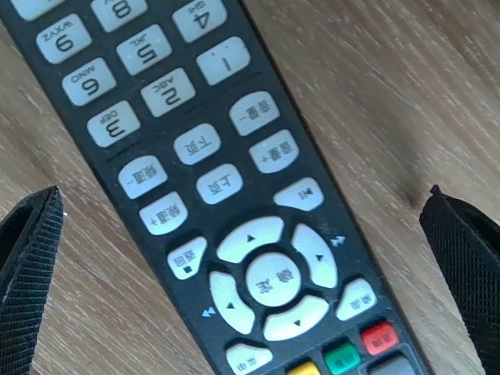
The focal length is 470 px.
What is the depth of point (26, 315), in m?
0.087
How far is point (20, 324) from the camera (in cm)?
8.4
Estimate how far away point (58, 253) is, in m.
0.132
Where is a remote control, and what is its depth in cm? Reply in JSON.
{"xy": [124, 18], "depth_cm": 10.6}
